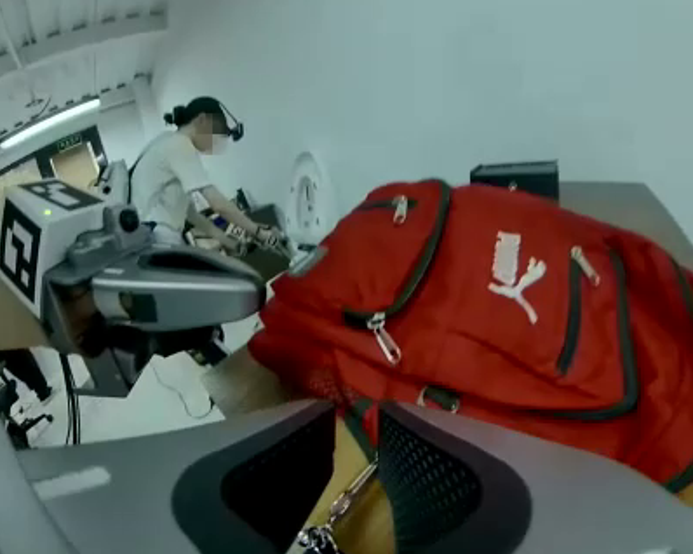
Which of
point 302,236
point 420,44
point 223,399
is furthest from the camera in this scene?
point 302,236

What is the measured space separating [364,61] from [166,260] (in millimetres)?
1120

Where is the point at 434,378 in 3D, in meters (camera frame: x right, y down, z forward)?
(0.065, 0.076, 0.182)

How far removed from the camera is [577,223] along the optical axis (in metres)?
0.225

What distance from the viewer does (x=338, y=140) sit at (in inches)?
46.47

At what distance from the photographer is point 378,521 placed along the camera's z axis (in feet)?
0.468

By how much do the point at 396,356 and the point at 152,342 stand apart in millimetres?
188

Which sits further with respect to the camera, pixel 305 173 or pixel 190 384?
pixel 190 384

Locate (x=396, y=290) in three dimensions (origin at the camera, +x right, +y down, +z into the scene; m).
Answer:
(0.043, 0.011, 0.226)

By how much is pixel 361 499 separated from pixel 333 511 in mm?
23

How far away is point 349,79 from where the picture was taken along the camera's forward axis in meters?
0.968

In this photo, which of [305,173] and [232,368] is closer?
[232,368]

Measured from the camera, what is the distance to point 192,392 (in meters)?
1.523

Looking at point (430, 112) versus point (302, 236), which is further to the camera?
point (302, 236)

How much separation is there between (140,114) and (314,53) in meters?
3.619

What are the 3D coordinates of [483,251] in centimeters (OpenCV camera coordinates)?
(12.3, -2.3, 22.0)

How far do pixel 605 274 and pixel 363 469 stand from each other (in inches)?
11.77

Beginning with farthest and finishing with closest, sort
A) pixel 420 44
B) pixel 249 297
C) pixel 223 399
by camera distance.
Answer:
pixel 420 44 → pixel 223 399 → pixel 249 297

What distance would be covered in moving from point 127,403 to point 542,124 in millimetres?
2781

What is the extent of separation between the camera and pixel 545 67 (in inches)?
20.20

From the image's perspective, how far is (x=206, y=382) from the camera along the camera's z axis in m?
0.309

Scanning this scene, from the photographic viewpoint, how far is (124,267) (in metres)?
0.144

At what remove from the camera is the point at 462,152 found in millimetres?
831
